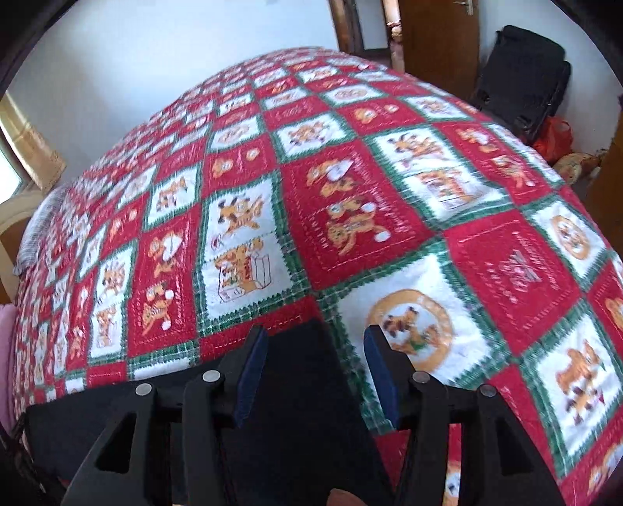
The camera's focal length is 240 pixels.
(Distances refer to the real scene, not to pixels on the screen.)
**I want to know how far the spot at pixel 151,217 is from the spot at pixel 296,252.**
21.9 centimeters.

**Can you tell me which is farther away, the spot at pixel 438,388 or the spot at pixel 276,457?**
The spot at pixel 276,457.

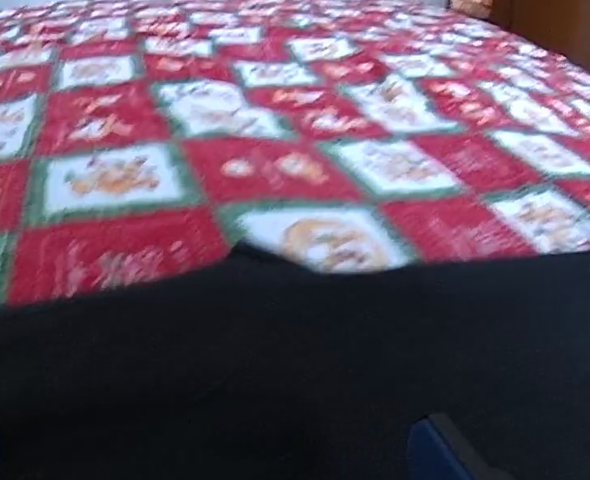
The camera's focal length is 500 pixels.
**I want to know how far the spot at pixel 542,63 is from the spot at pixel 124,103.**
82.8 centimeters.

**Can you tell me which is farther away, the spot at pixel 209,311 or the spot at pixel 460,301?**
The spot at pixel 460,301.

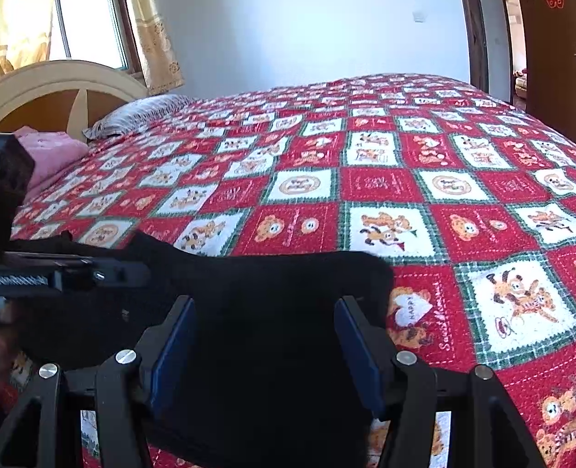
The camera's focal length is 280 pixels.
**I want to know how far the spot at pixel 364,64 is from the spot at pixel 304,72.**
51.6 centimeters.

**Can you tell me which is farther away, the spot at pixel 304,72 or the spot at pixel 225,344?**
The spot at pixel 304,72.

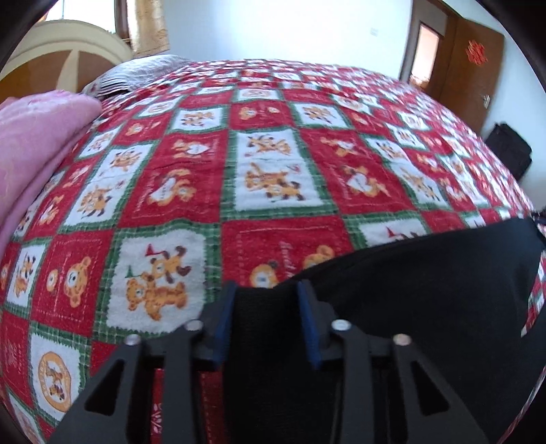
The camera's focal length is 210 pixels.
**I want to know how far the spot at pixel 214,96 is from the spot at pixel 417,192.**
39.2 centimeters.

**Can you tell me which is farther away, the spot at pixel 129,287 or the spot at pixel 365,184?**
The spot at pixel 365,184.

